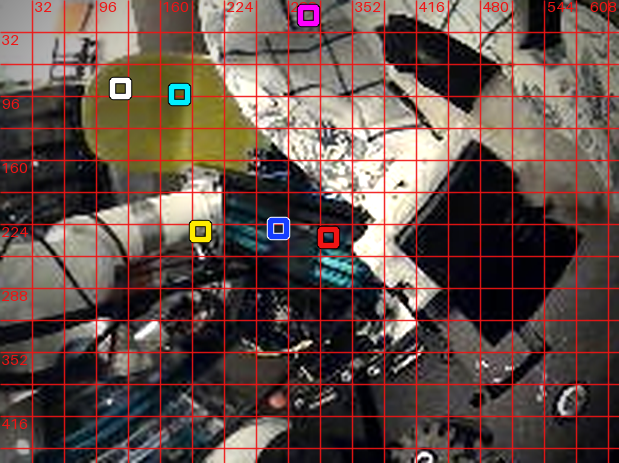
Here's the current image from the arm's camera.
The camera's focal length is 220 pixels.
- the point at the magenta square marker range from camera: 9.9 centimeters
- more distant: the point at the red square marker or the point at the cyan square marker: the point at the cyan square marker
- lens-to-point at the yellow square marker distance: 41.3 centimeters
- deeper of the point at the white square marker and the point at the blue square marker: the point at the white square marker
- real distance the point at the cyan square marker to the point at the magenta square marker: 81.4 centimeters
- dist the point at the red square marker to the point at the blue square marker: 9.1 centimeters
